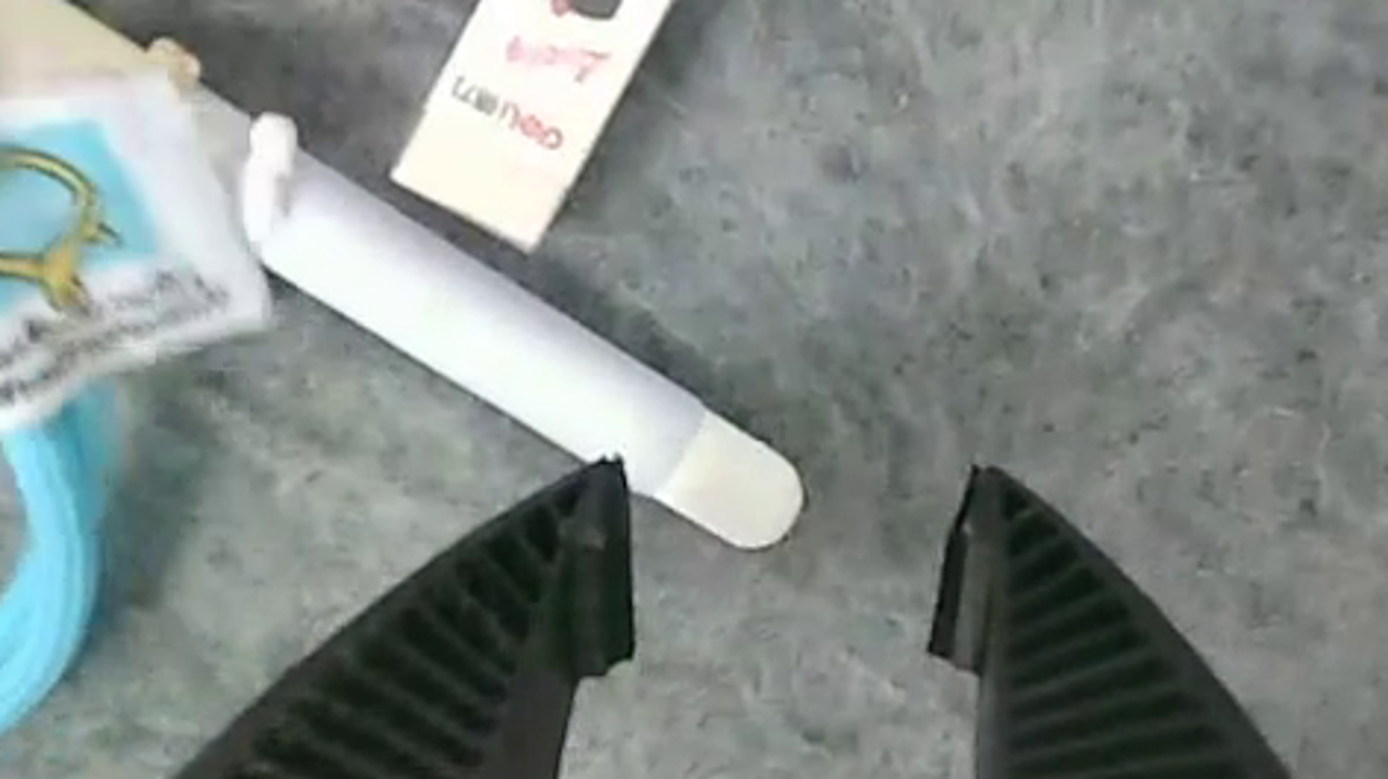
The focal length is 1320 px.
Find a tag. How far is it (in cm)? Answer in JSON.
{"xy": [57, 233], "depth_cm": 12.6}
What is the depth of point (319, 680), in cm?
9.8
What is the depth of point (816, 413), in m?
0.154
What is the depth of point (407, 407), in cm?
15.0
